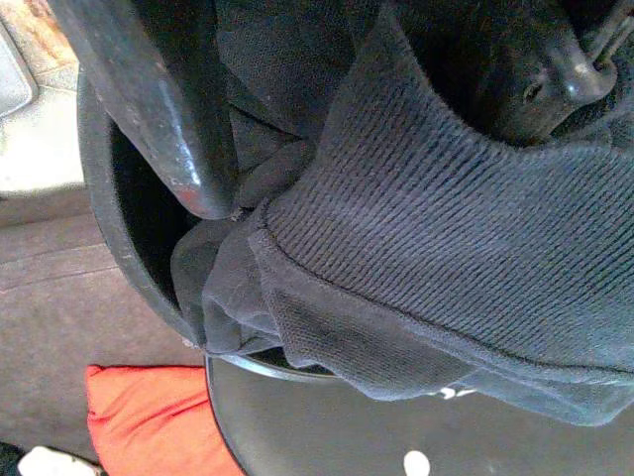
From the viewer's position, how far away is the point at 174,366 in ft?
1.957

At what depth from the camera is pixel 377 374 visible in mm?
104

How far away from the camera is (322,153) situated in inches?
2.87

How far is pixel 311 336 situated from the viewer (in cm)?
9.8

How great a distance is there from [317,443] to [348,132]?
0.938 feet

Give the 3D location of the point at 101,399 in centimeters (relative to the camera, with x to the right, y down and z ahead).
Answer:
(-31.5, 22.9, 57.7)

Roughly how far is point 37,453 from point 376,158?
87.4 cm

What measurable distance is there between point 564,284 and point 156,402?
62.0cm

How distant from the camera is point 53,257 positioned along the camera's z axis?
0.557 metres

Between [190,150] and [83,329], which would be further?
[83,329]

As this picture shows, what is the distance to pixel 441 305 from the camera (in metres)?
0.082

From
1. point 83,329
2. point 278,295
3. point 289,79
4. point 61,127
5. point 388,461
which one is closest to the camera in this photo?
point 278,295

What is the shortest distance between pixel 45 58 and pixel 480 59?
866mm

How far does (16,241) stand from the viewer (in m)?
0.579

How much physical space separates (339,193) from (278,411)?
0.863 ft

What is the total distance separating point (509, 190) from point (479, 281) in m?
0.020

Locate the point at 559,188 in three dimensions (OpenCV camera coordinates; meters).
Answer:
(0.041, -0.009, 0.067)

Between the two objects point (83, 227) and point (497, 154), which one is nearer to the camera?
point (497, 154)

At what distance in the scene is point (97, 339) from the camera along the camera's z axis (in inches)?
22.25

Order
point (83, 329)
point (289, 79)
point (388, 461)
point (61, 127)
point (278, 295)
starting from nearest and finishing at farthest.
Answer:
point (278, 295), point (289, 79), point (388, 461), point (83, 329), point (61, 127)

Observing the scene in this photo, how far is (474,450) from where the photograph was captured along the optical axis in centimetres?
29.6

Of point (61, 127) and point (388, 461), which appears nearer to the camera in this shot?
point (388, 461)

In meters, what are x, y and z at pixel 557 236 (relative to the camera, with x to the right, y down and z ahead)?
(0.044, -0.001, 0.072)
